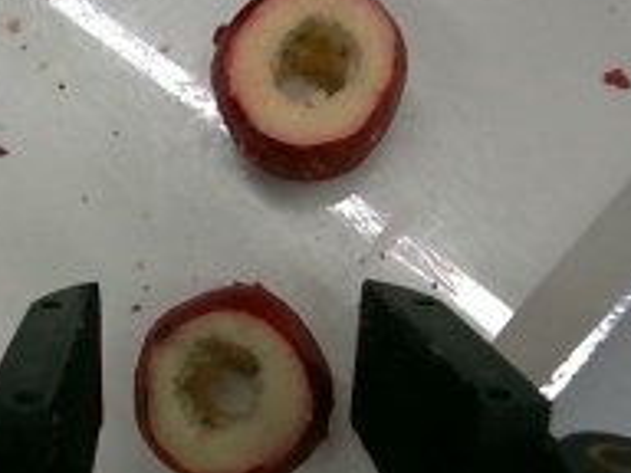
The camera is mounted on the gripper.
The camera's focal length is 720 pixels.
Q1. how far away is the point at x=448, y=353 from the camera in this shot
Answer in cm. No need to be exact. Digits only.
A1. 8

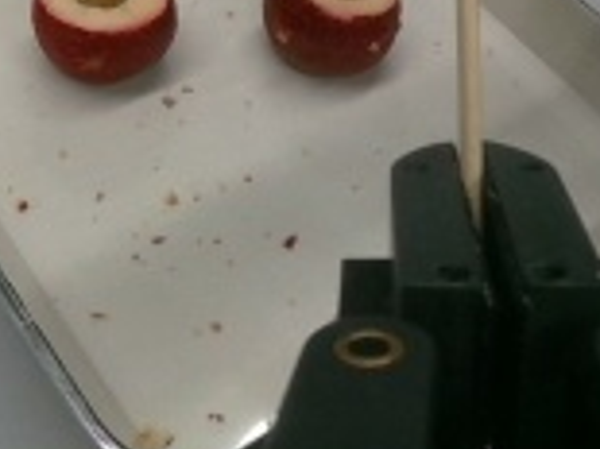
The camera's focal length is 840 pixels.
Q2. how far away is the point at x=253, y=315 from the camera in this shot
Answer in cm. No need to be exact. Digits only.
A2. 16

